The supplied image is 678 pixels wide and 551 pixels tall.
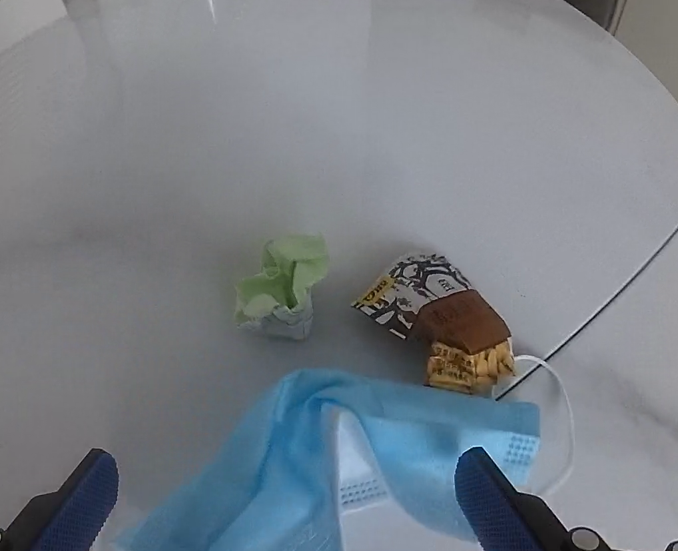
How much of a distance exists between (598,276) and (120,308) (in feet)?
0.801

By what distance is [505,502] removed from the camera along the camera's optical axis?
0.077 m

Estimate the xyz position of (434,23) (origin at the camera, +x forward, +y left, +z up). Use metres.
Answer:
(0.321, -0.094, 0.234)

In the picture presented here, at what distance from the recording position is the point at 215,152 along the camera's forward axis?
224mm

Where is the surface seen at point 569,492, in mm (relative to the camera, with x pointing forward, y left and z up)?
(137, -103, -86)

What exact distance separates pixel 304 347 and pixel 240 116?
0.158 metres

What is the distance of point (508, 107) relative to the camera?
257mm

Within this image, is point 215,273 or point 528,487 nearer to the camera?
point 528,487

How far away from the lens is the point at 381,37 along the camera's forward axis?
0.981ft

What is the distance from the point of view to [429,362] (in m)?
0.159

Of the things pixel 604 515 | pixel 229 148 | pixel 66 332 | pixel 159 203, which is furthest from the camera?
pixel 229 148

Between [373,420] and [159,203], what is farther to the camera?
[159,203]

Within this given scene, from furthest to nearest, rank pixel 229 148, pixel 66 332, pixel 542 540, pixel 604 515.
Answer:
pixel 229 148 > pixel 66 332 > pixel 604 515 > pixel 542 540

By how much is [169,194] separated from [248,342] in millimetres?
100

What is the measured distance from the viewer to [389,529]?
0.429ft

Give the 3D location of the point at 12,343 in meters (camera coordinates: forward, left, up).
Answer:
(0.162, 0.169, -0.029)

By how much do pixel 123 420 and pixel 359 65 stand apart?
0.270 meters

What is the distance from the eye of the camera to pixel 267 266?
0.596ft

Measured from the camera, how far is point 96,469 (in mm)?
81

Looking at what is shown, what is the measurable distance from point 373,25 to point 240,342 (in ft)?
0.972

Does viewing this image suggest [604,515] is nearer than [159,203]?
Yes

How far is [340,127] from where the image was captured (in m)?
0.235

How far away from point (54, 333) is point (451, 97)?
0.916 ft
